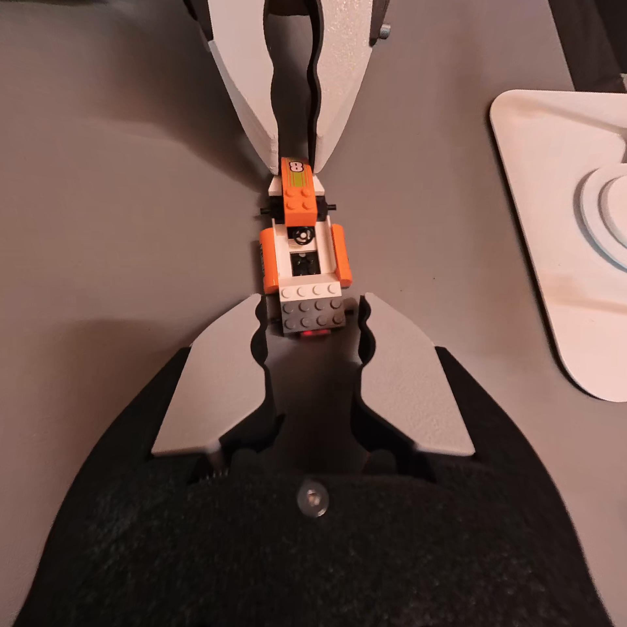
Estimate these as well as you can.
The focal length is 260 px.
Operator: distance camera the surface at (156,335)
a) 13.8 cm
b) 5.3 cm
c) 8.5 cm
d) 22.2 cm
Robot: a
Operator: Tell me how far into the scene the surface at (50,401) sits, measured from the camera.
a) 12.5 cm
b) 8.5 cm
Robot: a
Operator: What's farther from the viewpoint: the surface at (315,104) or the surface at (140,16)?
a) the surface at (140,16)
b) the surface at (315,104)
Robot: a
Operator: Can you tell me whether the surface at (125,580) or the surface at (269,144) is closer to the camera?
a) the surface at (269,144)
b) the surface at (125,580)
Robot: b
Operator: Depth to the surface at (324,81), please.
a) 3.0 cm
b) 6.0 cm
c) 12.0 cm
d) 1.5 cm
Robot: c
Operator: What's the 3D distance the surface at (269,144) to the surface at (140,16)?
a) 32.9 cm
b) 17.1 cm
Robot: b
